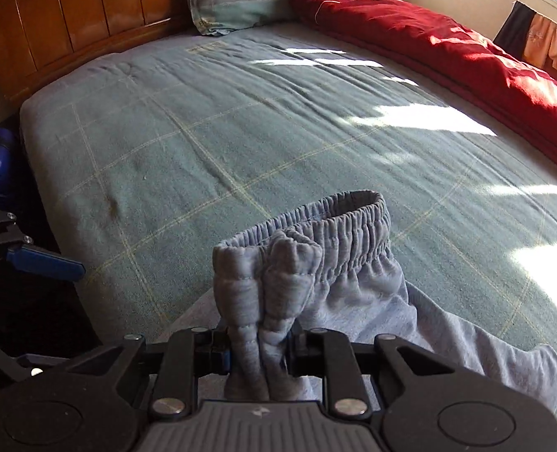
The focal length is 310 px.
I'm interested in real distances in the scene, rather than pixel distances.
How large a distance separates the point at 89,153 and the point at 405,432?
503 mm

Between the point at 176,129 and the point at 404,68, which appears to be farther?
the point at 404,68

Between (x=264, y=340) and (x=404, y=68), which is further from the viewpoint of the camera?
(x=404, y=68)

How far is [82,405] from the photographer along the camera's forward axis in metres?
0.05

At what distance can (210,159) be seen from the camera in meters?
0.40

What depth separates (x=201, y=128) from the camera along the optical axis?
0.44m

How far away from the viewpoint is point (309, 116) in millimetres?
481

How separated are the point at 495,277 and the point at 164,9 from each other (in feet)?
3.67

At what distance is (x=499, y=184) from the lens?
16.44 inches

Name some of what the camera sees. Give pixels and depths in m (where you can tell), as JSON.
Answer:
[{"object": "wooden headboard", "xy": [64, 18], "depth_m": 0.583}, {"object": "ribbed waistband", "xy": [312, 226]}]

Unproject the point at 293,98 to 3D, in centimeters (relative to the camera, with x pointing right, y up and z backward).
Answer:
(2.9, 22.9, -52.2)

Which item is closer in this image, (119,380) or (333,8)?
(119,380)

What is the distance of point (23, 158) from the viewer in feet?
1.79

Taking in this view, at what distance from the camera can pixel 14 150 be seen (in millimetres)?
520

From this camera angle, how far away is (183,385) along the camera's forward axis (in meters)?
0.07

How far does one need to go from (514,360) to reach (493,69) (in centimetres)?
70.0

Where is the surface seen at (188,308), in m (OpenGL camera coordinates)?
(-0.079, -0.072, -0.259)

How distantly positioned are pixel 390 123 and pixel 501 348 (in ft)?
1.32
